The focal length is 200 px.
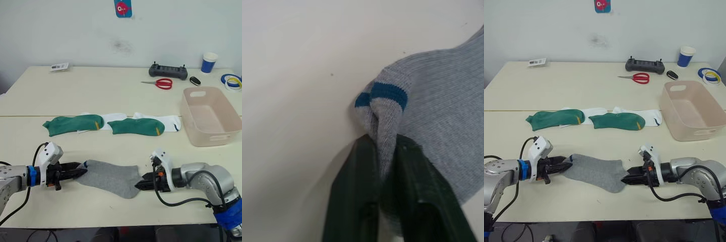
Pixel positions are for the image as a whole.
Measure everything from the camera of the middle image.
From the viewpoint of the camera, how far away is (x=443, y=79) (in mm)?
115

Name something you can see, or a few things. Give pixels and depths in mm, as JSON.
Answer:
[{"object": "grey sock", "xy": [464, 131], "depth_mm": 105}]

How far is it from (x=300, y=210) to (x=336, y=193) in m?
0.032

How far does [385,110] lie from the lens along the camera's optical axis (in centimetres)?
8.5

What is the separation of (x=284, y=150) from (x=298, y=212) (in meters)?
0.028

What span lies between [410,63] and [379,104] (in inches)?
1.42

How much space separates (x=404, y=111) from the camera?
97mm

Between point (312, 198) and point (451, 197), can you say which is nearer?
point (451, 197)

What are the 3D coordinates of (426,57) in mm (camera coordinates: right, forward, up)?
(37, 115, 37)

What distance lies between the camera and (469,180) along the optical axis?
9.6 centimetres

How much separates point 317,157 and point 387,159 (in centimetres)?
3.6

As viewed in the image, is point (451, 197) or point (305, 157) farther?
point (305, 157)

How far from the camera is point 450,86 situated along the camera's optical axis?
11.5cm

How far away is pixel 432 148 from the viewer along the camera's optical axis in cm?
9.7

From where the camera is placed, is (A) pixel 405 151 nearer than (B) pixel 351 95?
Yes

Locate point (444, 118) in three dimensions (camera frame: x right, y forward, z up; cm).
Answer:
(4.4, 10.6, 0.1)

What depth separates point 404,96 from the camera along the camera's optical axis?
93mm

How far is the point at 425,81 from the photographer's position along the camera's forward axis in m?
0.109
